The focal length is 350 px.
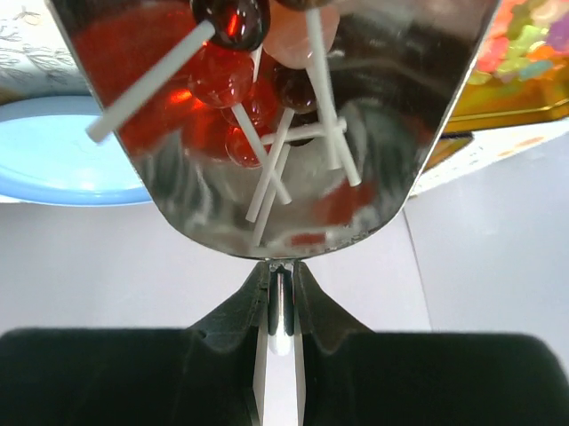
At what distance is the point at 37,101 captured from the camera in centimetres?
21.3

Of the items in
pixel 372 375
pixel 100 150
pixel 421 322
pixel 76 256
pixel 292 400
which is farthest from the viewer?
pixel 421 322

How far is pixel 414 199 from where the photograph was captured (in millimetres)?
754

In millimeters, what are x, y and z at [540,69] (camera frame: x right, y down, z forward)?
(191, -110, 257)

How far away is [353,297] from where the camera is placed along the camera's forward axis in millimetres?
656

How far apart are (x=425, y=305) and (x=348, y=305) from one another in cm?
20.1

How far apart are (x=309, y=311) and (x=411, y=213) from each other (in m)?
0.73

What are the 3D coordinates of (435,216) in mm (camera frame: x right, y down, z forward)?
(308, 0, 714)

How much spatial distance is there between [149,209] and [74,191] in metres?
0.17

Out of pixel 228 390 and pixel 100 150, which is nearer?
pixel 228 390

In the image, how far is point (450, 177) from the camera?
628 mm

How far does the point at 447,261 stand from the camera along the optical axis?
691 millimetres

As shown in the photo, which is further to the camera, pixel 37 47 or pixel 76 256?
pixel 76 256

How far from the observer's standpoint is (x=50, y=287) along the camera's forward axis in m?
0.45

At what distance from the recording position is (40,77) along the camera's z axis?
21.1 cm

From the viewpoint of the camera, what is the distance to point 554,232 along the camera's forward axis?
21.01 inches

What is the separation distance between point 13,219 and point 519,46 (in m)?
0.57

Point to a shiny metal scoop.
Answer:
(276, 187)
